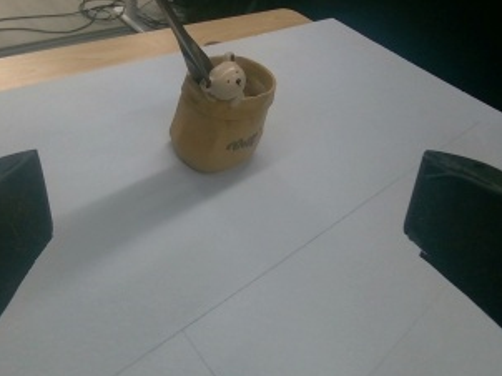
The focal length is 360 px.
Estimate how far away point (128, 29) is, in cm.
180.9
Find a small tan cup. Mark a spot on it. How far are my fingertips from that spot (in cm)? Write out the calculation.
Where the fingertips would meet: at (220, 180), depth ≈ 10.8 cm
Small tan cup: at (215, 127), depth ≈ 29.0 cm
Forward = object depth - fingertip depth = 29.0 - 10.8 = 18.2 cm
Right of the fingertips ≈ 0.4 cm
Down from the fingertips ≈ -5.1 cm
Straight-line distance = sqrt(forward^2 + right^2 + down^2) = sqrt(18.2^2 + 0.4^2 + (-5.1)^2) = 18.9 cm
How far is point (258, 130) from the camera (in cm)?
31.6
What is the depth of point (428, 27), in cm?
108.3
